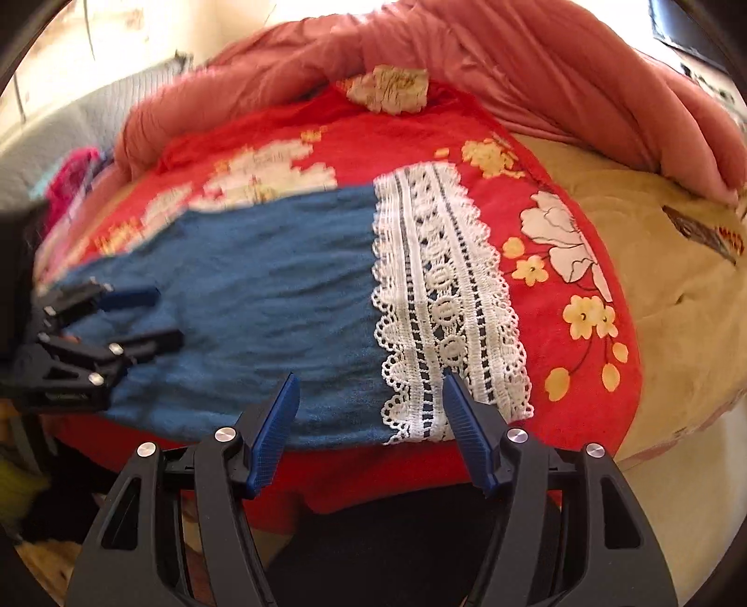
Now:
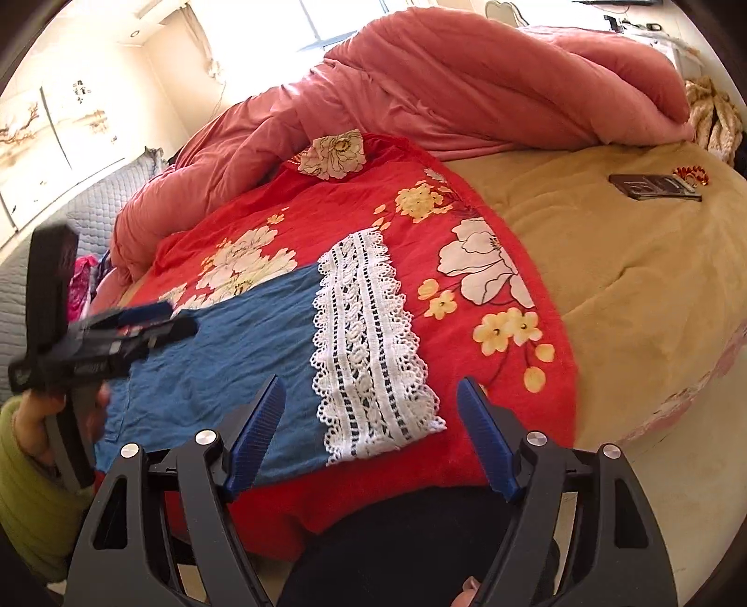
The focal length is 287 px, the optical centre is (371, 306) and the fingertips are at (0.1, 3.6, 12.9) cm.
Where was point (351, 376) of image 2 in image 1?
[432, 333]
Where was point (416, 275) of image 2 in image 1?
[499, 230]
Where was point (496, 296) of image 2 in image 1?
[582, 279]
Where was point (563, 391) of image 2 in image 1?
[632, 396]
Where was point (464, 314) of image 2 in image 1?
[554, 288]
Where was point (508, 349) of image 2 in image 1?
[591, 338]
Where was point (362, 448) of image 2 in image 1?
[439, 431]
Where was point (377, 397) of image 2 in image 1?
[470, 371]
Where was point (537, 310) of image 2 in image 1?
[615, 307]
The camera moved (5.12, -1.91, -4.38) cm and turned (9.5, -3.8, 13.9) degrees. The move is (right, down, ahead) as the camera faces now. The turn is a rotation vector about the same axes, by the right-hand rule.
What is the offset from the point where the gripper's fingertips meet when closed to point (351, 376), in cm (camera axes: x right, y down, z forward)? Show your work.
Same point in image 1: (432, 333)
Lens distortion: small
Without the rotation = (432, 333) rotated by (-9.5, 3.8, -13.9) degrees = (465, 364)
Shift in x = 465 − 351 = 114 px
Pixels from centre = 465 − 371 = 94 px
Depth = (focal length × move right − pixels from centre × move ahead) / shift = (287 × 5.12 − 94 × (-4.38)) / 114 = (1469.44 − (-411.72)) / 114 = 1881.16 / 114 = 16.5 cm
Right of the camera = (x − centre x) × depth / focal length = (351 − 371) × 16.5 / 287 = -1.1 cm
Down from the camera = (y − centre y) × depth / focal length = (376 − 306) × 16.5 / 287 = 4.0 cm
Offset = (right, down, depth) − fingertips = (-1.1, 4.0, 16.5) − (0.1, 3.6, 12.9) = (-1.2, 0.4, 3.6) cm
If I closed now, would that point be between the fingertips? no
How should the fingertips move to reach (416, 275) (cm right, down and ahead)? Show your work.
Same point in image 1: (499, 230)
Lens distortion: too large to triangulate
Depth ≈ 22.3 cm
Right of the camera = (x − centre x) × depth / focal length = (416 − 371) × 22.3 / 287 = 3.5 cm
Down from the camera = (y − centre y) × depth / focal length = (275 − 306) × 22.3 / 287 = -2.4 cm
Offset = (right, down, depth) − fingertips = (3.5, -2.4, 22.3) − (0.1, 3.6, 12.9) = (3.4, -6.0, 9.4) cm
If I closed now, would that point be between the fingertips? no
